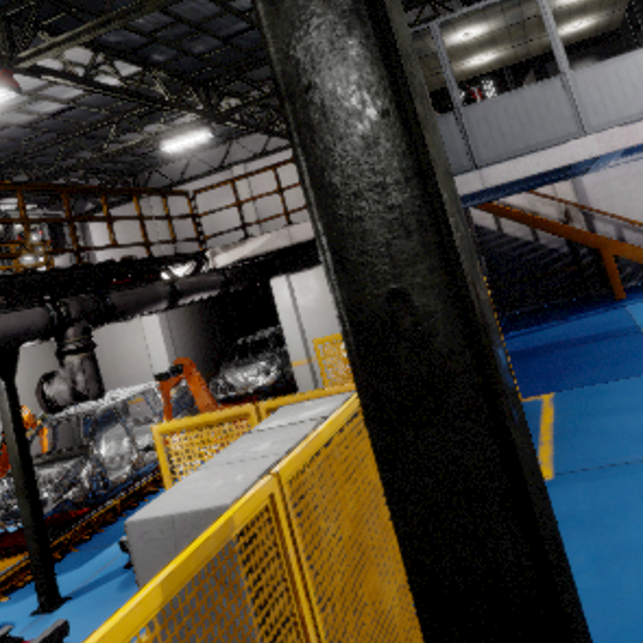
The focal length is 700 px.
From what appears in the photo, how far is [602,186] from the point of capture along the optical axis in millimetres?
22928

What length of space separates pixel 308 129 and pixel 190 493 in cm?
226

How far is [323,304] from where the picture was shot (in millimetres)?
18000

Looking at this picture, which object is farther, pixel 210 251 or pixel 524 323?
pixel 524 323

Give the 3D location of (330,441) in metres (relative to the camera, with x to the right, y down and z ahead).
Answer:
(0.05, 0.71, 4.70)

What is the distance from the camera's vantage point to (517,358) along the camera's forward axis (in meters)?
16.7

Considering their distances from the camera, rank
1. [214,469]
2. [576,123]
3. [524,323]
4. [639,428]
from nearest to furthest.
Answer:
[214,469]
[639,428]
[576,123]
[524,323]

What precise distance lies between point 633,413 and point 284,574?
8.45 meters

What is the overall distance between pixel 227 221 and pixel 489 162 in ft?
53.7

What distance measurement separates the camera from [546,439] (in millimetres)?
10482

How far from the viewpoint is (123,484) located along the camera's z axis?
1302cm

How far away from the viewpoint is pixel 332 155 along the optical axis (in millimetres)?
2170

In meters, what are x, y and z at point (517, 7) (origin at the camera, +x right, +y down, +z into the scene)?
(3.90, -6.23, 12.87)

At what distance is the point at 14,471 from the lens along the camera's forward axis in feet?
30.7

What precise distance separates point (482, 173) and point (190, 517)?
10574 millimetres

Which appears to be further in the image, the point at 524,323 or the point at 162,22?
the point at 524,323

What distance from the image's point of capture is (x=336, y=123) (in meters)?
2.15

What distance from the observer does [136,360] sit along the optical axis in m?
20.0

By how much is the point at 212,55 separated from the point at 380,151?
16356 mm

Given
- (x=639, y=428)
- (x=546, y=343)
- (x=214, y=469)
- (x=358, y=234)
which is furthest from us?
(x=546, y=343)

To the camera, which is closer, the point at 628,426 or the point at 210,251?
the point at 628,426

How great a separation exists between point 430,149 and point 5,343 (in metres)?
7.88

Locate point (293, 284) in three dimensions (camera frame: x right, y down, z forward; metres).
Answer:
(-0.74, -1.09, 18.19)
